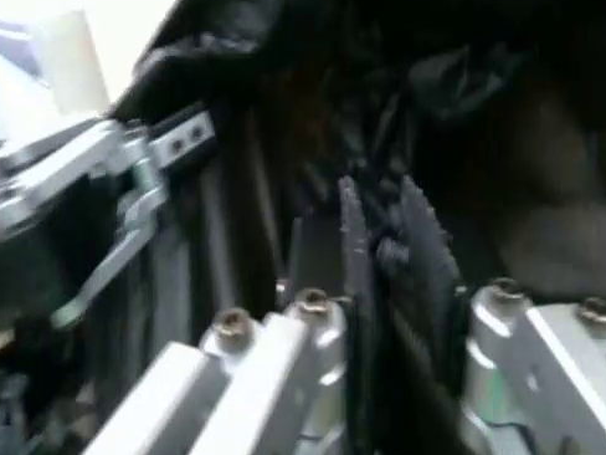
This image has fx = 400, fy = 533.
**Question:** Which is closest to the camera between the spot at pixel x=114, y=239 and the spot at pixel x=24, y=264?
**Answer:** the spot at pixel x=24, y=264

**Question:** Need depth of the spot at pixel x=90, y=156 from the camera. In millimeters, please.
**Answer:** 153 mm

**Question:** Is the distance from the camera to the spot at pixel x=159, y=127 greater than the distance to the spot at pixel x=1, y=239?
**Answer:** yes

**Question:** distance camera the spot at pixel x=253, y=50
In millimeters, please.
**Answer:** 181 mm

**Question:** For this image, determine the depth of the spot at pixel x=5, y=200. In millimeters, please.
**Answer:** 136 mm

